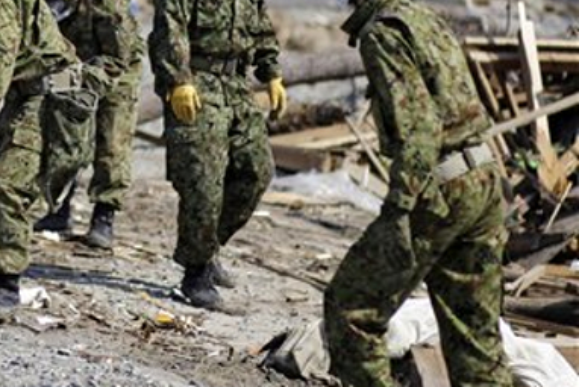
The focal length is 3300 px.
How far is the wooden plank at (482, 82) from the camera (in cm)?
1955.6
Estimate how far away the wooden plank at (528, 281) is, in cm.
1714.4
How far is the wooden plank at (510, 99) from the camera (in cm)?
1987.2
